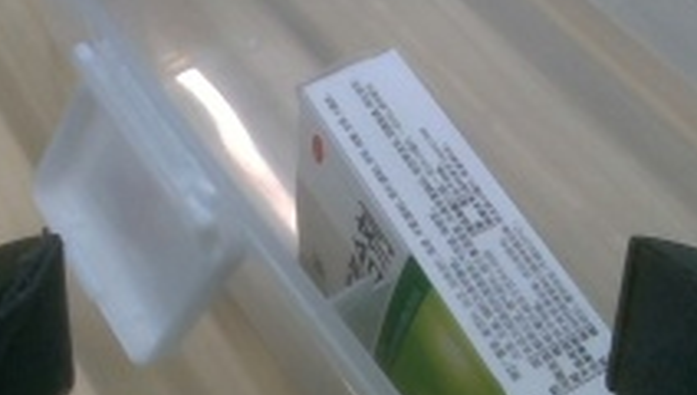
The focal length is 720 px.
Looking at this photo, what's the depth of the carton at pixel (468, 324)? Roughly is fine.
0.15 m
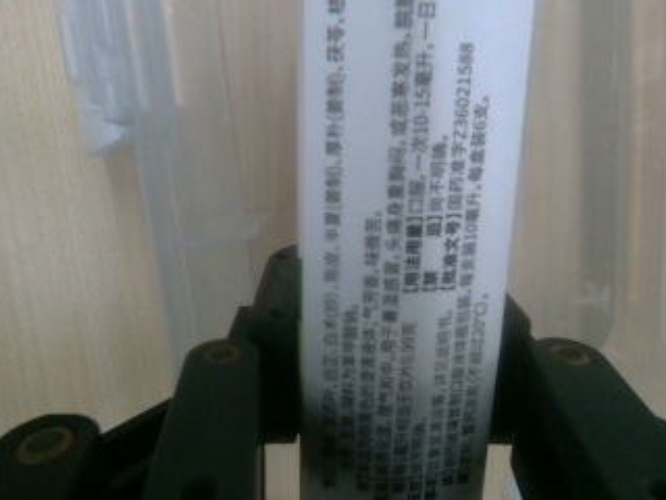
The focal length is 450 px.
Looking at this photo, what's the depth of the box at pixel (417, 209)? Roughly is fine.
0.06 m
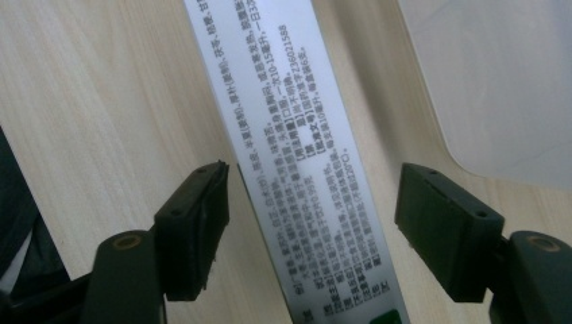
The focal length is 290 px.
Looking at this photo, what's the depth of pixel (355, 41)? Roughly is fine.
0.16 m
